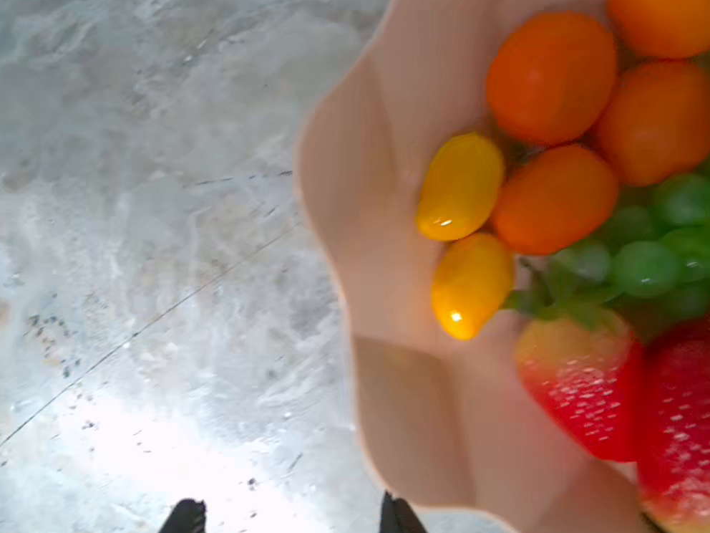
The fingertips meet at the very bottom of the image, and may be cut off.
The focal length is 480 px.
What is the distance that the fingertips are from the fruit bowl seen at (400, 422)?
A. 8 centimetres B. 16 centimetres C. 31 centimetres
A.
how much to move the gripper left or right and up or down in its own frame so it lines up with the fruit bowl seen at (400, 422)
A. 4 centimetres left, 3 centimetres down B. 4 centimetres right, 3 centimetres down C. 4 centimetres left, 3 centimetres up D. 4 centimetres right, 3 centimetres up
B.
